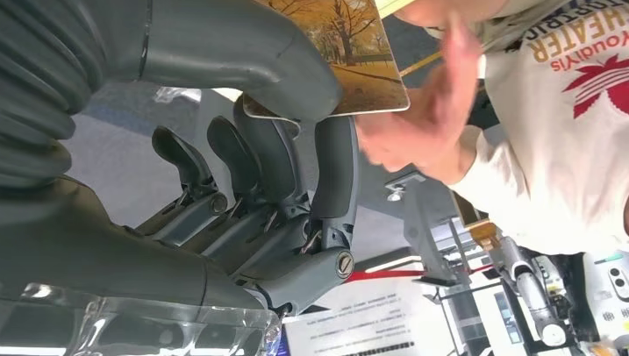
<question>Could you work out the distance between pixel column 604, row 288 and pixel column 627, row 266, in m? Tell me briefly.</question>
<answer>Around 0.12 m.</answer>
<question>0.7 m — is pixel column 627, row 266 closer than that to the camera?</question>
<answer>No.</answer>
<question>How far from the camera would you say pixel column 553, row 303 is, in m? Tell me briefly.</question>
<answer>About 1.53 m from the camera.</answer>
<question>Give the depth of pixel column 593, row 335 relative to the camera. [m] Tell me briefly.</question>
<answer>Somewhere near 1.42 m.</answer>
<question>What depth does the camera see pixel column 604, row 288 at, in m? Answer in a sentence.</question>
<answer>I'd estimate 1.42 m.</answer>
<question>Is pixel column 603, row 316 more remote from the camera than pixel column 413, row 211?</question>
<answer>No.</answer>
<question>So how far away from us is pixel column 599, row 309 in this picture, in m? Tell me briefly.</question>
<answer>Somewhere near 1.42 m.</answer>
